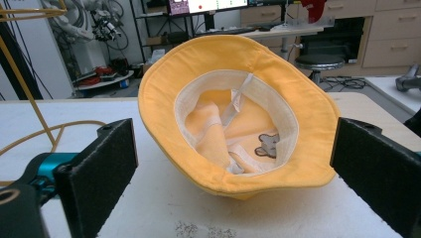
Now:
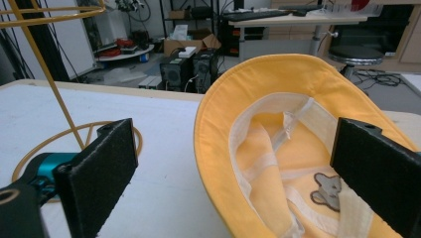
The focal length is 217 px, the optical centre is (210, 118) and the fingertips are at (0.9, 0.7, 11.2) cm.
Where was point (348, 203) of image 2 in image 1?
[281, 148]
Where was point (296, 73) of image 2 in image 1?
[232, 52]
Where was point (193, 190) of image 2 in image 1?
[154, 161]
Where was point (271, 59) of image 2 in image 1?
[207, 40]
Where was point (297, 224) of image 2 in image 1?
[236, 165]
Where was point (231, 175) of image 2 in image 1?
[174, 125]
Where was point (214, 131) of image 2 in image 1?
[158, 93]
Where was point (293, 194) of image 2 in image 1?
[238, 149]
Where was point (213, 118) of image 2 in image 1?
[159, 84]
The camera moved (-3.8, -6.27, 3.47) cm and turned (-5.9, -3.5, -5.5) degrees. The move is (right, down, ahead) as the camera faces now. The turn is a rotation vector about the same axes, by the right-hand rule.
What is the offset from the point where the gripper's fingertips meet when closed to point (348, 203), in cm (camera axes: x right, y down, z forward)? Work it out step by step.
In image 1: (281, 148)
Lens distortion: small
With the camera's turn undone = (281, 148) rotated by (5.9, 3.5, 5.5) degrees = (293, 133)
Shift in y = 133 - 203 = -70 px
Pixels from centre = 133 - 118 = 15 px
Depth = (focal length * move down - pixels from centre * move ahead) / shift = (217 * (-6.27) - 15 * 3.47) / (-70) = (-1360.59 - 52.05) / (-70) = -1412.64 / (-70) = 20.2 cm
Right of the camera ≈ 13.0 cm
Down from the camera ≈ 8.0 cm
Offset = (right, down, depth) - fingertips = (13.0, 8.0, 20.2) - (0.9, 0.7, 11.2) = (12.1, 7.3, 9.0) cm
Is that point where the fingertips would close? no
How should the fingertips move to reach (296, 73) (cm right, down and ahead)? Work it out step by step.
In image 1: (232, 52)
Lens distortion: small
With the camera's turn undone = (232, 52) rotated by (5.9, 3.5, 5.5) degrees = (254, 29)
Shift in y = 29 - 73 = -44 px
Pixels from centre = 29 - 118 = -89 px
Depth = (focal length * move down - pixels from centre * move ahead) / shift = (217 * (-6.27) - (-89) * 3.47) / (-44) = (-1360.59 - (-308.83)) / (-44) = -1051.76 / (-44) = 23.9 cm
Right of the camera = (x - centre x) * depth / focal length = (296 - 210) * 23.9 / 217 = 9.5 cm
Down from the camera = (y - centre y) * depth / focal length = (73 - 118) * 23.9 / 217 = -5.0 cm
Offset = (right, down, depth) - fingertips = (9.5, -5.0, 23.9) - (0.9, 0.7, 11.2) = (8.6, -5.7, 12.7) cm
Is that point where the fingertips would close? no
